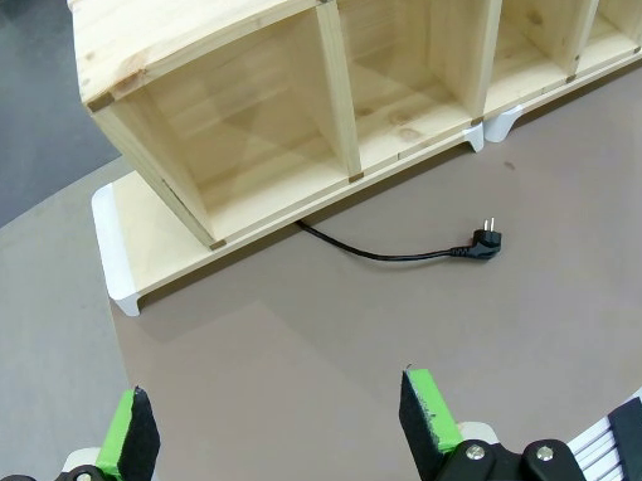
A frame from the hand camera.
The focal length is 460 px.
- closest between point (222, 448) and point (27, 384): point (222, 448)
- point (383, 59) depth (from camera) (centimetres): 63
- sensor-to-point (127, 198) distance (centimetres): 62
